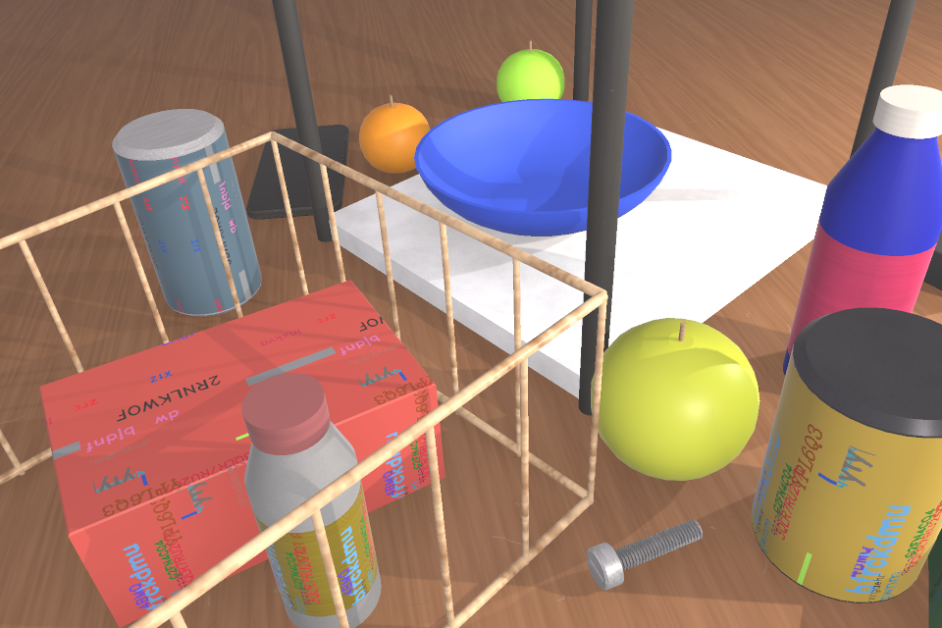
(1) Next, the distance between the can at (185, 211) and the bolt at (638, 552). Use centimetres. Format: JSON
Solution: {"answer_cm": 32.5}
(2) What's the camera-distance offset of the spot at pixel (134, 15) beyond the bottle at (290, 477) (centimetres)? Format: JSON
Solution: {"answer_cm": 80.3}
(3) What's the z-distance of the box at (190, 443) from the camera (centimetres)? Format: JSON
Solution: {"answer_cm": 35.2}
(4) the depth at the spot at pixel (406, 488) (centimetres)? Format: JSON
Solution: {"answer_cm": 40.4}
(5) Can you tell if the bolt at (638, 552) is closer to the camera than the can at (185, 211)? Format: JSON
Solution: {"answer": true}
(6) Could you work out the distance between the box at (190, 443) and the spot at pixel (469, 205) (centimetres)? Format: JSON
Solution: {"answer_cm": 24.1}
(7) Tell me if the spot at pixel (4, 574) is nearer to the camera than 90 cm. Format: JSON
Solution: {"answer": true}
